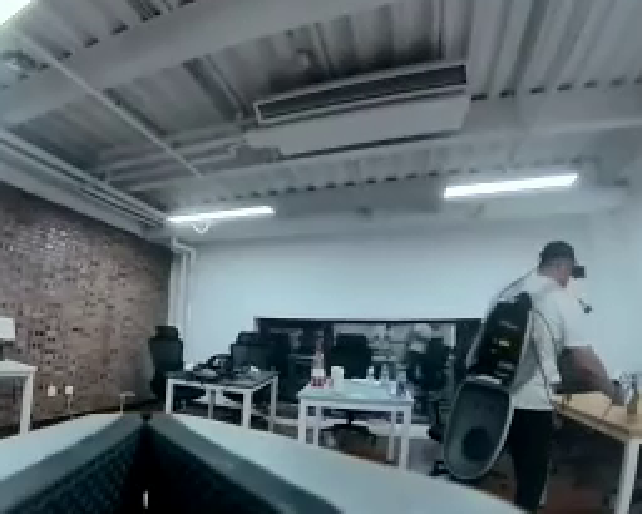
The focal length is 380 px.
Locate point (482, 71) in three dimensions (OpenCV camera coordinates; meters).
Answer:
(1.305, -1.339, 2.854)

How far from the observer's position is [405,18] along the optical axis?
2.259m

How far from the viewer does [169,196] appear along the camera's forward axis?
4.858m

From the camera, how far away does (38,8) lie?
59.36 inches

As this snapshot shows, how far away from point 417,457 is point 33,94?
4603 mm

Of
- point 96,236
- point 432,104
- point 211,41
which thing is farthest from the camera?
point 96,236

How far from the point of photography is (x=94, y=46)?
1910mm

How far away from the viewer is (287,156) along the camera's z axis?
11.130ft

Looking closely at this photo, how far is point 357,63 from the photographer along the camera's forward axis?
2.670m

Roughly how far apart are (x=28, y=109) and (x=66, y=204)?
1.442m

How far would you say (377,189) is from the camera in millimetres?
4949

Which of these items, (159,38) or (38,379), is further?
(38,379)

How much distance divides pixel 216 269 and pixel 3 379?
3.286m

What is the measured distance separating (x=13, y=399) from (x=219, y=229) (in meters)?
3.279

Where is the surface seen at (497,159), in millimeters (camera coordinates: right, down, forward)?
(2046, -1046, 4454)

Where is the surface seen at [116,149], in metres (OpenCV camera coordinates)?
(-1.896, -1.056, 3.166)

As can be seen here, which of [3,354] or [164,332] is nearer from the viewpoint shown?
[3,354]

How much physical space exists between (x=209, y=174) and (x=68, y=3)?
2083 mm

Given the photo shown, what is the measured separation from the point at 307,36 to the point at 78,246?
3.097m

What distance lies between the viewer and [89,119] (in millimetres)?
2627

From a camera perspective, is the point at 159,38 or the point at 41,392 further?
the point at 41,392

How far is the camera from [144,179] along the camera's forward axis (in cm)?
353.4

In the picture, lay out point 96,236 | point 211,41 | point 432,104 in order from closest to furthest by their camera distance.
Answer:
point 211,41 < point 432,104 < point 96,236
